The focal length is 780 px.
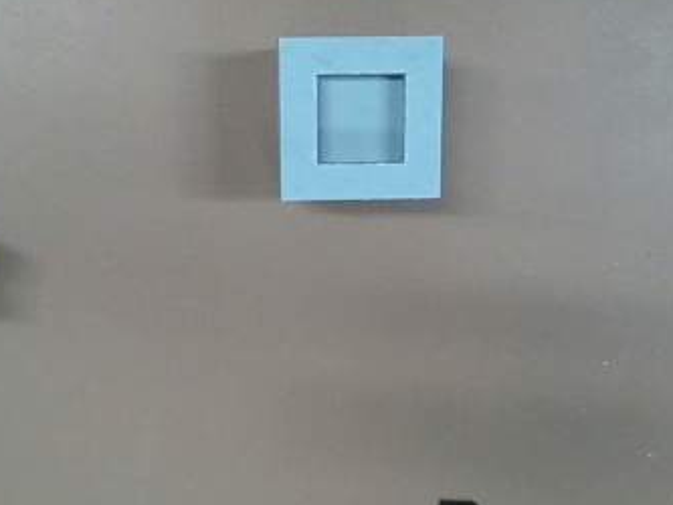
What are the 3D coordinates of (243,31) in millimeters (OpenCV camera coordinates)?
(-60, -142, 494)

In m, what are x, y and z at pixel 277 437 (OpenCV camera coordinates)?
(-0.042, 0.129, 0.546)

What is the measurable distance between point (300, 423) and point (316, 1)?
11.22 inches

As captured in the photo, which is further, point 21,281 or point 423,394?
point 423,394

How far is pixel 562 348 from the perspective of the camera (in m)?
0.558

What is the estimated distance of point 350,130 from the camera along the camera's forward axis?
44.7cm

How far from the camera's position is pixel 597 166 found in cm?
53.7

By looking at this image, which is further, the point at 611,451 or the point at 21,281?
the point at 611,451

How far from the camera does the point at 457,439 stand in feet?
1.840

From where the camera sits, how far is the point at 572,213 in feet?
1.776

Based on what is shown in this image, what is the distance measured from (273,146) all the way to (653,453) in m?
0.350

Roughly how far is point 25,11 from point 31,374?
0.792 feet

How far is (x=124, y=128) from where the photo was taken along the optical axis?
1.628 feet

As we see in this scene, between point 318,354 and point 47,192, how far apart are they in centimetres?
21.2

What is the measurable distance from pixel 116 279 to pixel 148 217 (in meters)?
0.048

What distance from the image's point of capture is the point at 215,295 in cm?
52.3

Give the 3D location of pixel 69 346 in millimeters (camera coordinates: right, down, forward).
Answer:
(-181, 64, 517)

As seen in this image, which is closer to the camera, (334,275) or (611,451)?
(334,275)

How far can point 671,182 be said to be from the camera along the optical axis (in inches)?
21.48

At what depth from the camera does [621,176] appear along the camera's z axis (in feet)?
1.773

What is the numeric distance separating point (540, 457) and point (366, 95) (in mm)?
296
